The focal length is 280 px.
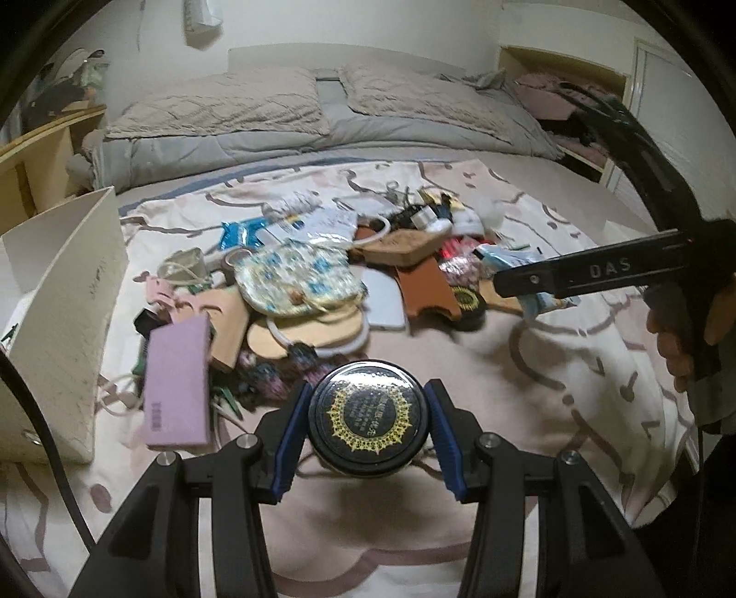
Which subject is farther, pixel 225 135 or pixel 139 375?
pixel 225 135

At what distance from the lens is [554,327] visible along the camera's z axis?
0.841ft

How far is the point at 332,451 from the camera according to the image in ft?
0.310

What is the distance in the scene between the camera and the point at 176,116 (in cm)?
50.0

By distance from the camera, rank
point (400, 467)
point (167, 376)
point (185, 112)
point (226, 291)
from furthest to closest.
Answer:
point (185, 112) → point (226, 291) → point (167, 376) → point (400, 467)

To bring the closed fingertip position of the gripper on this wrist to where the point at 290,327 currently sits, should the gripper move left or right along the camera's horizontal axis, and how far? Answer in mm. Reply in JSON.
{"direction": "left", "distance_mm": 56}

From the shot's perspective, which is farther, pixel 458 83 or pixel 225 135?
pixel 458 83

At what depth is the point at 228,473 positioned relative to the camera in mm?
62

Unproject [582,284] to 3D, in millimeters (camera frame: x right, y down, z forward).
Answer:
(108, -16, 111)

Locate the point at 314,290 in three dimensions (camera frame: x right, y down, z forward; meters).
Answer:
(-0.043, -0.022, 0.240)

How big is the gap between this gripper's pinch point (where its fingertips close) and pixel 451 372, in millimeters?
107

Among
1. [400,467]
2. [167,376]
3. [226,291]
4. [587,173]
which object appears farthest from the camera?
[587,173]

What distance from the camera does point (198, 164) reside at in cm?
57.6

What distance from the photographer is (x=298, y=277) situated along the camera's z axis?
24.5 centimetres

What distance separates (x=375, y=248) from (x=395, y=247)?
0.024 metres

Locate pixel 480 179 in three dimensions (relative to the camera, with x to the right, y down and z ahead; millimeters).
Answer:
(270, -319, 568)

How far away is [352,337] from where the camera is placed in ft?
0.696

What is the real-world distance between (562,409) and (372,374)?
18.2 centimetres

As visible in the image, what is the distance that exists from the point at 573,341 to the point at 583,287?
177mm

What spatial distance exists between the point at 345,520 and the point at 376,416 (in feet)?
0.289

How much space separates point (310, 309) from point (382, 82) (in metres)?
0.995

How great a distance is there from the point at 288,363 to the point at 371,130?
850 millimetres

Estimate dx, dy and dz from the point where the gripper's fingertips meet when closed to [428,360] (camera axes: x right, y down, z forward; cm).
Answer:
(5.0, 0.1, 9.0)

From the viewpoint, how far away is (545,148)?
0.966 meters

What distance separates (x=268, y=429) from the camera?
0.085 m

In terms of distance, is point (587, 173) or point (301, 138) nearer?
point (301, 138)

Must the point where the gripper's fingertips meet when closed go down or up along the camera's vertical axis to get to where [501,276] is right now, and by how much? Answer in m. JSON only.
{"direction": "up", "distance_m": 0.061}
